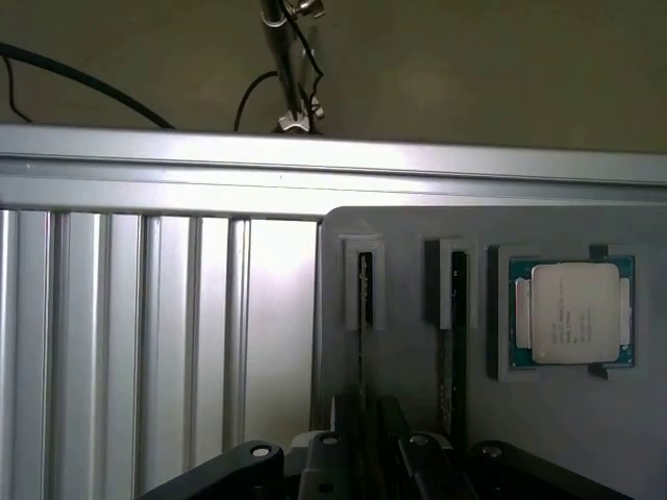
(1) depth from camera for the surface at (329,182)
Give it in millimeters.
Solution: The surface at (329,182) sits about 189 mm away.
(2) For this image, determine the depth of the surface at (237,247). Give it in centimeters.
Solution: It's roughly 18.6 cm from the lens.
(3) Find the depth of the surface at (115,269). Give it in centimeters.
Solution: I'd estimate 18.2 cm.
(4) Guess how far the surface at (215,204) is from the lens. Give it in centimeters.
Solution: 18.4 cm, roughly.
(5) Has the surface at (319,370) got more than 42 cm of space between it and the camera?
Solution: No
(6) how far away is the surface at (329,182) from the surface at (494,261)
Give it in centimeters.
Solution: Approximately 8.0 cm.
